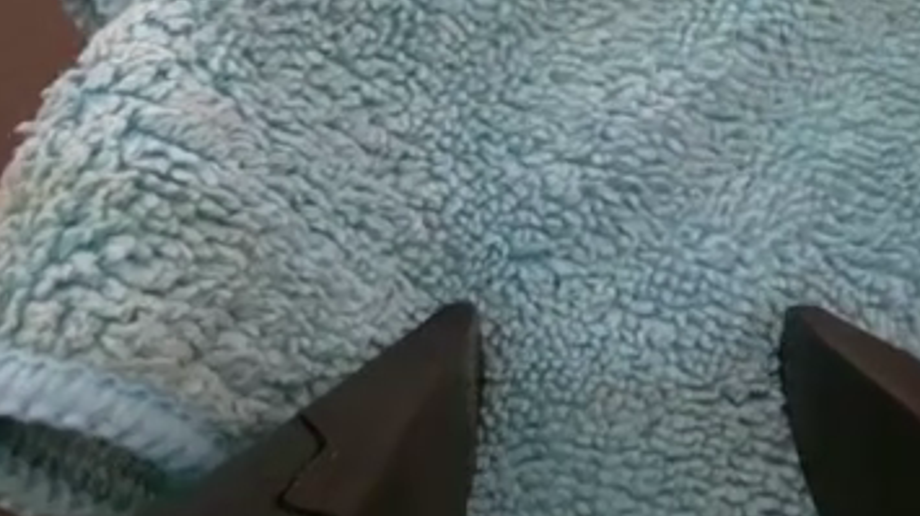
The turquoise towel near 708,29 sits 49 mm from the gripper's fingertips.
